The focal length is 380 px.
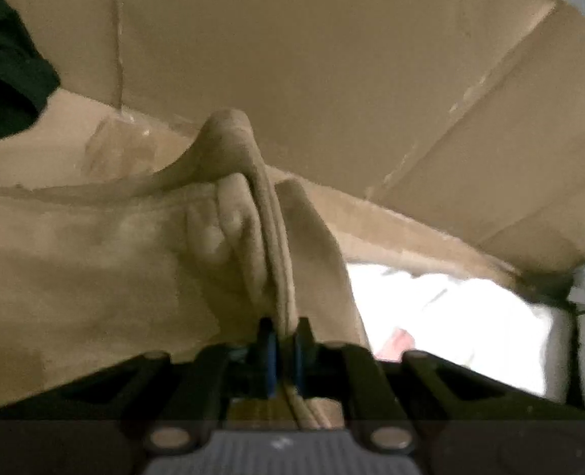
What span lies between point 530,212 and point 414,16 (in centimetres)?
19.3

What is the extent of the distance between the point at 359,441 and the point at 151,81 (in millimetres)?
261

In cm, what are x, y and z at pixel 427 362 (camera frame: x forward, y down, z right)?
(8.8, 3.2, 3.5)

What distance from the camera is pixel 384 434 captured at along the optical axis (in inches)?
2.42

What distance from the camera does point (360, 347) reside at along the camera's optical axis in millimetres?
97

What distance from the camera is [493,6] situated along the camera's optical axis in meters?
0.138

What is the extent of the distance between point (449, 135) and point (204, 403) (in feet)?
0.728

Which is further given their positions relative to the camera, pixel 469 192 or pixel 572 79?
pixel 469 192

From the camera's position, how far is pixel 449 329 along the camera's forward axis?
24.8 centimetres

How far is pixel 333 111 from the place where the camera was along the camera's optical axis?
0.766 ft

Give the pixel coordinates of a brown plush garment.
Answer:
(31, 276)

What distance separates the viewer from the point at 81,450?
53mm

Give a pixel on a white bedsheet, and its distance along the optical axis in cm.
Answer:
(447, 317), 25.2 cm

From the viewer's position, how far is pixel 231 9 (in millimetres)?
179

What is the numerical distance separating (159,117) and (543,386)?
1.318 feet

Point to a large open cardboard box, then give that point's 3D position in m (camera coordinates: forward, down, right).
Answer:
(335,33), at (0.181, -0.112, 0.024)

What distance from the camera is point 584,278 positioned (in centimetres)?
29.0

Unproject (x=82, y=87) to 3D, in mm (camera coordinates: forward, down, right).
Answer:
(254, -125, -173)

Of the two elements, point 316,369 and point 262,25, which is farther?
point 262,25

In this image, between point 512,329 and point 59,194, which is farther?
point 512,329
